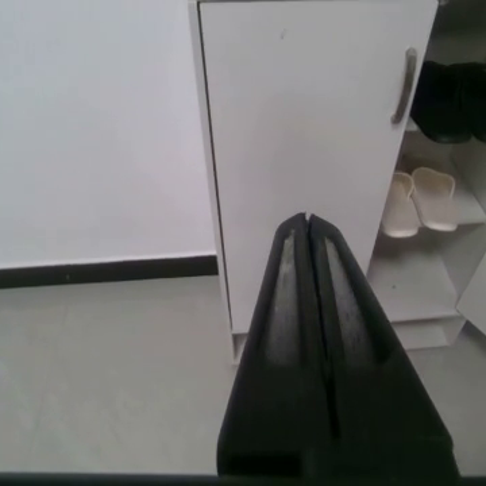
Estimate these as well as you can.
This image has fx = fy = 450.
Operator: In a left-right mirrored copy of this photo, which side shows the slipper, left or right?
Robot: left
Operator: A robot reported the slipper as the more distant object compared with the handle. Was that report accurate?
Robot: yes
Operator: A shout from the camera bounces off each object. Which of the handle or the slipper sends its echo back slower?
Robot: the slipper
